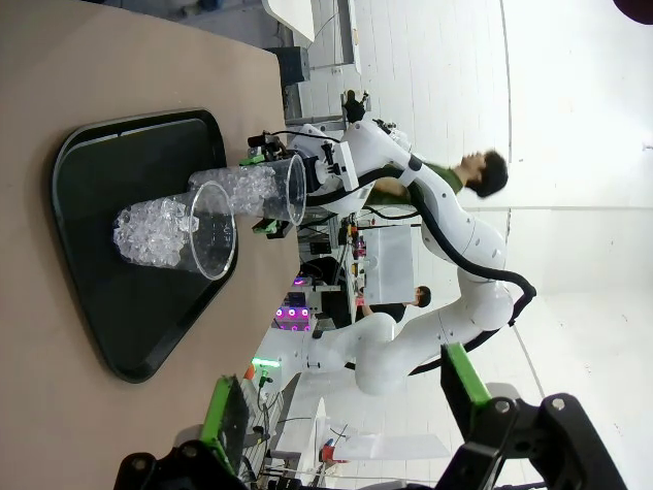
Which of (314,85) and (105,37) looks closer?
(105,37)

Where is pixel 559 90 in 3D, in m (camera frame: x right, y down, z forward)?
(2.449, -1.684, 3.174)

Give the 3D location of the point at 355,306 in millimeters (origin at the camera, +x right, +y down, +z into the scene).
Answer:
(228, 488, 2896)

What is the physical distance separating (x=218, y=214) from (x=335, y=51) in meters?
3.719

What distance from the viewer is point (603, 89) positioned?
3011 mm

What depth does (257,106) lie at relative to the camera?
2.404 feet

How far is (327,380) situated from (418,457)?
246.3 cm

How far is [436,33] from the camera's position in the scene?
326.1 cm

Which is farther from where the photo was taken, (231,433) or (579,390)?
(579,390)

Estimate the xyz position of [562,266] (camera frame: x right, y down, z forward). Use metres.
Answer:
(2.891, 0.231, 3.922)

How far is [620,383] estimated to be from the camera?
2523 mm

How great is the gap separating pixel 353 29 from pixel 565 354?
3.851 meters

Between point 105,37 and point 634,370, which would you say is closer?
point 105,37

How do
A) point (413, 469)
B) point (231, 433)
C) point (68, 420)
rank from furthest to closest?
1. point (413, 469)
2. point (68, 420)
3. point (231, 433)

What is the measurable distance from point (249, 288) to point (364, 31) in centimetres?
357.2

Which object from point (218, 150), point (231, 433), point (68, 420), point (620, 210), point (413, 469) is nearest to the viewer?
point (231, 433)

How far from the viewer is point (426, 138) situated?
373.3 cm

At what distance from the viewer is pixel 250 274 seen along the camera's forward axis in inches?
27.43

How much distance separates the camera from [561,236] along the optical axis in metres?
3.794

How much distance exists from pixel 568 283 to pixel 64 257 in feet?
16.280

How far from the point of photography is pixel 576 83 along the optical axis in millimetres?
3088

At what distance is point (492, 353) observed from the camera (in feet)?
11.102

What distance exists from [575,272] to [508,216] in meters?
1.239
